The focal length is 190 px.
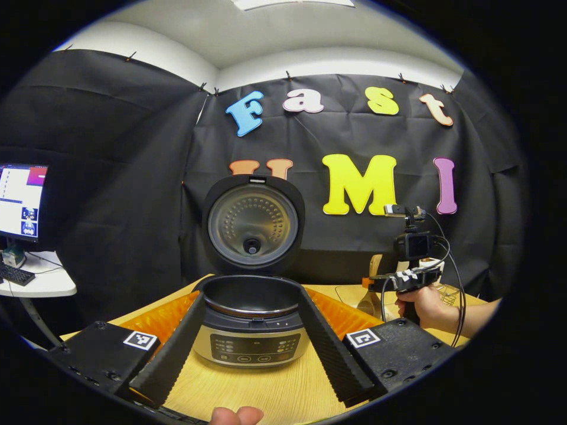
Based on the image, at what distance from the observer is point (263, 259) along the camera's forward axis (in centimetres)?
39.1

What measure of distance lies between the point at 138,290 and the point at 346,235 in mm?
1002

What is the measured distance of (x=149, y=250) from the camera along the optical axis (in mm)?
718

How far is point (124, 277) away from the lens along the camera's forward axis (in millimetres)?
584

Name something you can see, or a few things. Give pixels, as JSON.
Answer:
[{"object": "pale wooden table", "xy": [262, 392]}]

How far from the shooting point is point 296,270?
29.92 inches

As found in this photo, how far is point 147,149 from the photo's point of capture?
70.8cm

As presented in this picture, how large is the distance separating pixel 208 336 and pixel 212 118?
1249 mm

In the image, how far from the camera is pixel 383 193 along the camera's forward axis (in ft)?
2.237

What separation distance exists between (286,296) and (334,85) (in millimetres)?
1119

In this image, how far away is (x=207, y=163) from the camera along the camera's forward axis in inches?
36.60

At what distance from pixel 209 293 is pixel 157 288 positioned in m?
0.723

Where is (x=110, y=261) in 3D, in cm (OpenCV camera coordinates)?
(-75.8, 25.1, 54.0)

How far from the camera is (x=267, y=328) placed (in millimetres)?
177

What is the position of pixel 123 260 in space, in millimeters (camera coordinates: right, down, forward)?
(-718, 251, 596)

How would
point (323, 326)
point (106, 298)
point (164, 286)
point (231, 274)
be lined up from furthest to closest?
point (164, 286) → point (106, 298) → point (231, 274) → point (323, 326)

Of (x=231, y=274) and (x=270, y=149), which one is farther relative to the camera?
(x=270, y=149)

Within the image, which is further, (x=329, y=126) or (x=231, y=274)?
(x=329, y=126)
